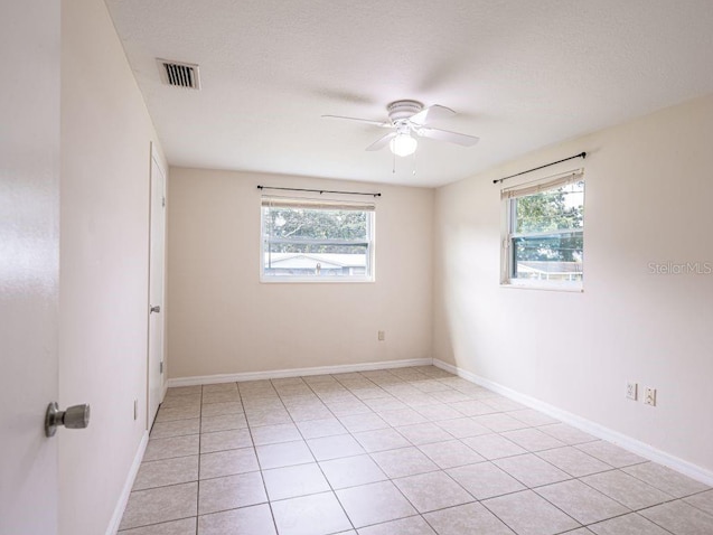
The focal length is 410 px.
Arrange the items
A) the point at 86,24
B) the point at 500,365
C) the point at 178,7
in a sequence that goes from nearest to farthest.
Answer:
1. the point at 86,24
2. the point at 178,7
3. the point at 500,365

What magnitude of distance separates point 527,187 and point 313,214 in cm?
234

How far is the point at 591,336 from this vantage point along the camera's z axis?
319 centimetres

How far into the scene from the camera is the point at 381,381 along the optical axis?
4.57 metres

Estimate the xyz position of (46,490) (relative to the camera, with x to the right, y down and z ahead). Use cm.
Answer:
(-59, 42, 78)

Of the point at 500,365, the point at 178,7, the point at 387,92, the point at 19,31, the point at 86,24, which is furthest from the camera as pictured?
the point at 500,365

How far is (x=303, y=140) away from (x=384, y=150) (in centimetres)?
74

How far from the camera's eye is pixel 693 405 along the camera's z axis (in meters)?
2.53

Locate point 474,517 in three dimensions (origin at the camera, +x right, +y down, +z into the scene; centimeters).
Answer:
(59, 127, 209)

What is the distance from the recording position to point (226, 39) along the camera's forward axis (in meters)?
1.97

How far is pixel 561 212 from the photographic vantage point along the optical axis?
3.56m

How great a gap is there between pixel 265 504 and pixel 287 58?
2339mm

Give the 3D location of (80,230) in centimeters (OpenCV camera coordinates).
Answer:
(-95, -13, 142)

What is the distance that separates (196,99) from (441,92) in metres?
1.55

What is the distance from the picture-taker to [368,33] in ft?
6.22

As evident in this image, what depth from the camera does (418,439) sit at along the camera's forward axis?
9.94 ft

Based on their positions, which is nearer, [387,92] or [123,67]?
[123,67]

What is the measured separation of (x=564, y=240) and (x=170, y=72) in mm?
3175

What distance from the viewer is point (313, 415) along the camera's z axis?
3478 millimetres

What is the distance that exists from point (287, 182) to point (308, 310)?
4.87ft

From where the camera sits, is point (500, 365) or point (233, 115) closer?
point (233, 115)

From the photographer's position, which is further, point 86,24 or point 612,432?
point 612,432

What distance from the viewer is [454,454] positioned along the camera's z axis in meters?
2.79
